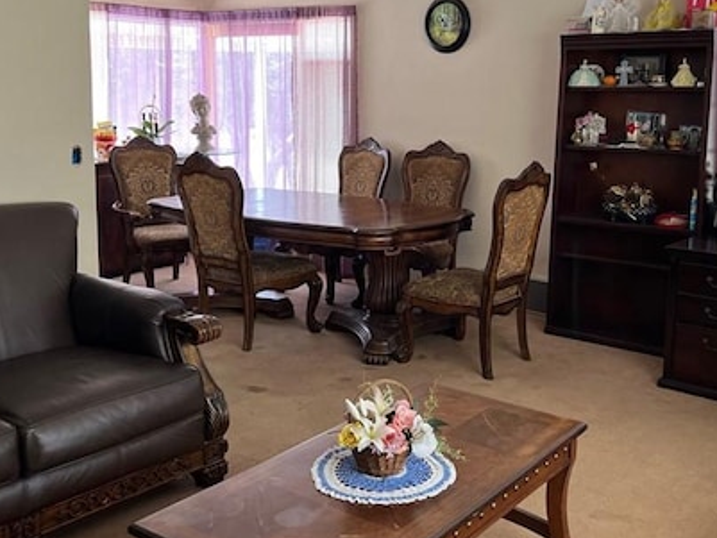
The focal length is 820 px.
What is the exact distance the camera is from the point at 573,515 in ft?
9.35

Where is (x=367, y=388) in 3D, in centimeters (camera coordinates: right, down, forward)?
(3, 33, 227)

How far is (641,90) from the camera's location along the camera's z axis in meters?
4.44

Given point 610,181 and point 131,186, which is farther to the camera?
point 131,186

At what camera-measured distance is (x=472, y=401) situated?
2588 mm

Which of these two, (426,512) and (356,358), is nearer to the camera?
(426,512)

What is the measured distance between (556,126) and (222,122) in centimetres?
332

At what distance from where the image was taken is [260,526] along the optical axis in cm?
188

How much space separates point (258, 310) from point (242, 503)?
3410 mm

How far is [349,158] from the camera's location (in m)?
5.94

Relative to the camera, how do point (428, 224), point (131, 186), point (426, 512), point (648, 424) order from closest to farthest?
point (426, 512) < point (648, 424) < point (428, 224) < point (131, 186)

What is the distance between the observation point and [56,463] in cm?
258

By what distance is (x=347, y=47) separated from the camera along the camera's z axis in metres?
6.06

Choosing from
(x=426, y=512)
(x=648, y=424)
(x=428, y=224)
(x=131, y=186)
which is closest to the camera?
(x=426, y=512)

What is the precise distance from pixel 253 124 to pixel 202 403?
14.0ft

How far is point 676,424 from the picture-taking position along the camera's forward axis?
360 cm

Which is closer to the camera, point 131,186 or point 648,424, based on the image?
point 648,424

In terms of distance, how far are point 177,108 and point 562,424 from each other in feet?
17.9

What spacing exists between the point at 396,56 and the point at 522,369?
264 centimetres

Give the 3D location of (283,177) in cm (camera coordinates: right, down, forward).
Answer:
(-62, -76, 681)

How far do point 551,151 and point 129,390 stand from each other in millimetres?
3293

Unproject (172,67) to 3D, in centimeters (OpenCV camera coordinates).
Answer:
(-157, -171, 694)

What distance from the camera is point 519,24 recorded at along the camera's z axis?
5151 millimetres
